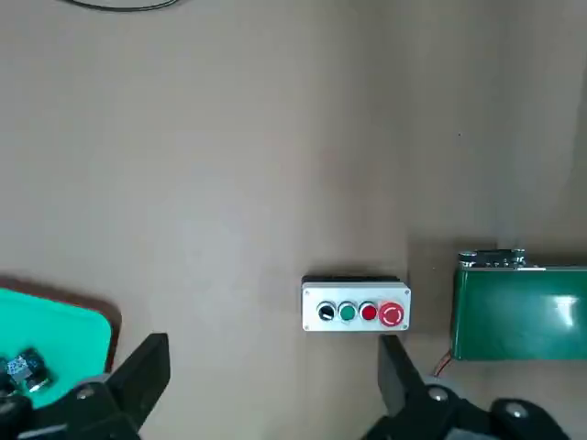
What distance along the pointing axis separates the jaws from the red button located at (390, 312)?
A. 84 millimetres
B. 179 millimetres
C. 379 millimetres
C
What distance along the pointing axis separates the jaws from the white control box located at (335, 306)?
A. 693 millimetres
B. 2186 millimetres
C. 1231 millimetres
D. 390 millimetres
D
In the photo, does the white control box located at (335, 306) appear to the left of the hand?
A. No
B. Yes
A
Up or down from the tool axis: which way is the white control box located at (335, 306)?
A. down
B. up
A
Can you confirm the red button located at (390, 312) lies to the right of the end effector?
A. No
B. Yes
B
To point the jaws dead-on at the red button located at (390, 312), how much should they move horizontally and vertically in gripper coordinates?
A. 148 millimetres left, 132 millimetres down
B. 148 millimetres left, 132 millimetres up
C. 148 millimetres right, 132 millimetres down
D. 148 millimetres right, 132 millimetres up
C
